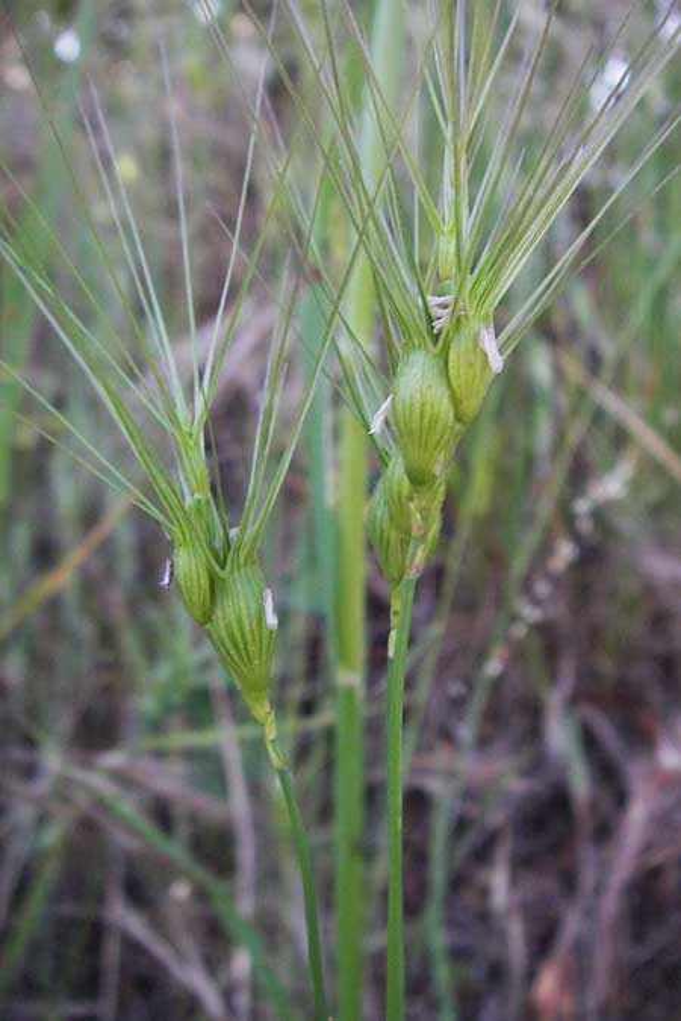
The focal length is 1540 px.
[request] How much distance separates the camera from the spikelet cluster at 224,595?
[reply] It's roughly 0.102 m from the lens.
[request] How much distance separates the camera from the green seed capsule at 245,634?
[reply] It's roughly 0.102 m from the lens.
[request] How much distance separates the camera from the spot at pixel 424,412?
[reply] It's roughly 0.097 m from the lens.
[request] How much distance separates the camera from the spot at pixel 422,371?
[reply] It's roughly 0.098 m from the lens.
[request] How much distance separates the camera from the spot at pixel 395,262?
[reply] It's roughly 0.102 m from the lens.
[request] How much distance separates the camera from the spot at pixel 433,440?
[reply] It's roughly 0.098 m from the lens.
